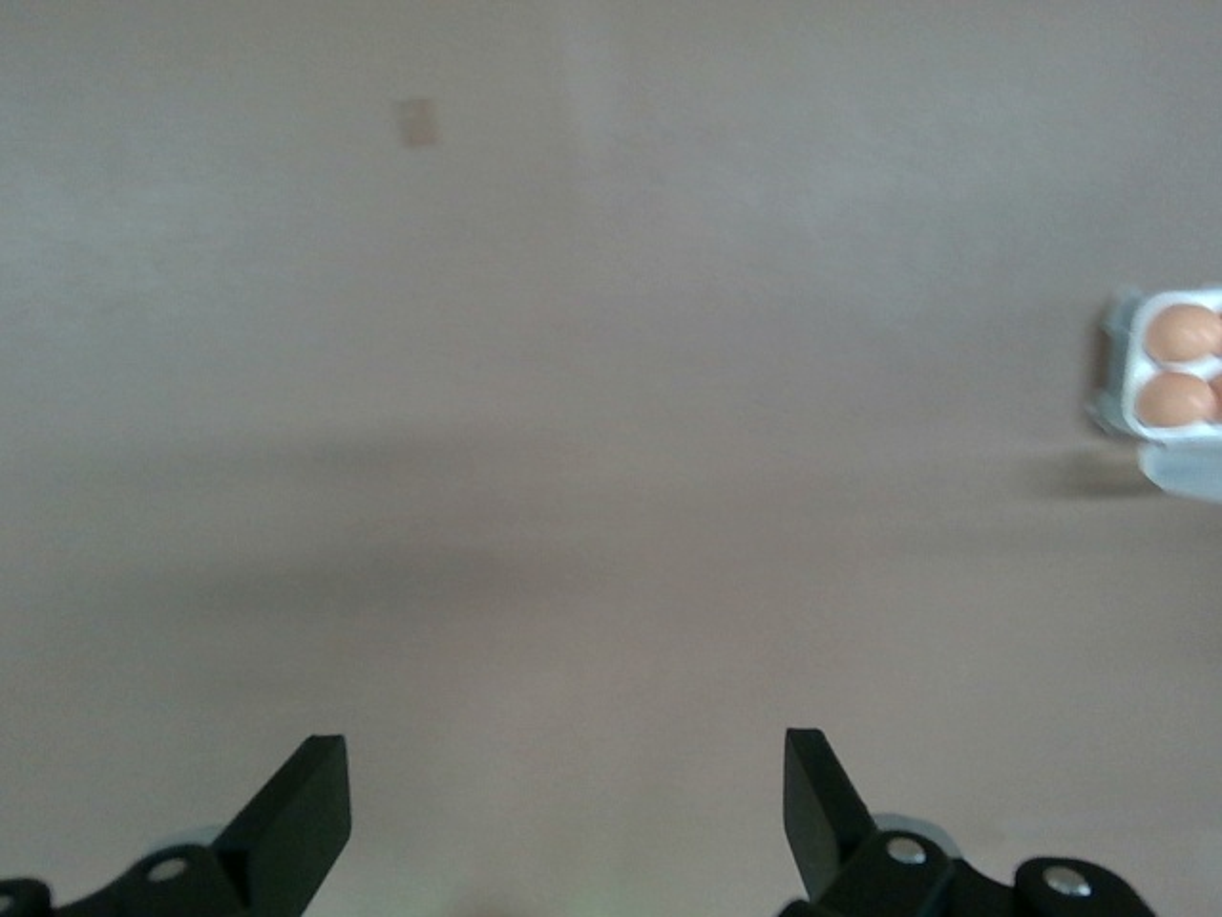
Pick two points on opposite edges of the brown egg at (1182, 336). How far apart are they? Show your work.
Actual size: about 3.8 cm
Edges: (1182, 304), (1182, 362)
Size in the image = 362 - 304 = 58 px
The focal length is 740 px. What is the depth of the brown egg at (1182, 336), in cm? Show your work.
Depth = focal length * actual size / size in the image = 740 * 3.8 / 58 = 48.5 cm
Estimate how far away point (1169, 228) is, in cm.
51.3
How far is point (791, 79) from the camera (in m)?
0.487
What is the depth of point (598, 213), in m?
0.503
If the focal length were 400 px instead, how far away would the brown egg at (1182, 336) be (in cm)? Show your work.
Depth = focal length * actual size / size in the image = 400 * 3.8 / 58 = 26.2 cm
